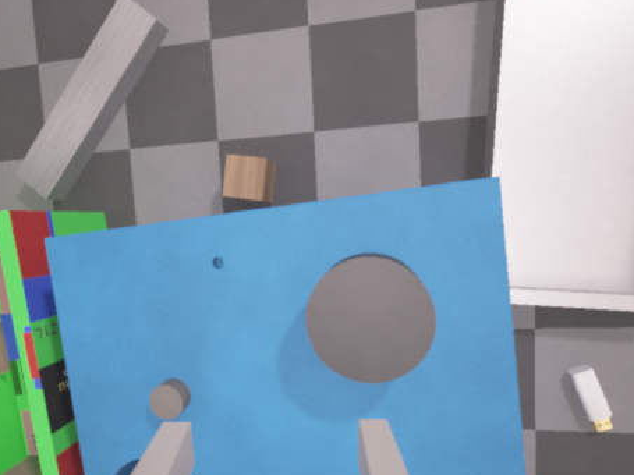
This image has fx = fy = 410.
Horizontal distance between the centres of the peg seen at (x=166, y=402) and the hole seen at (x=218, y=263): 6 cm
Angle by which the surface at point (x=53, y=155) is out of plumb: 90 degrees
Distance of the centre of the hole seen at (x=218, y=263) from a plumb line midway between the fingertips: 6 cm
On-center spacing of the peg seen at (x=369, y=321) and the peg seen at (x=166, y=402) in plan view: 8 cm
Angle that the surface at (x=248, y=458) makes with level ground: 0 degrees
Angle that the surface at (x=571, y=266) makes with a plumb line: 90 degrees
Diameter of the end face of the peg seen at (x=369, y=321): 4 cm
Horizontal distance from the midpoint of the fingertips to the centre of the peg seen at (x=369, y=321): 4 cm
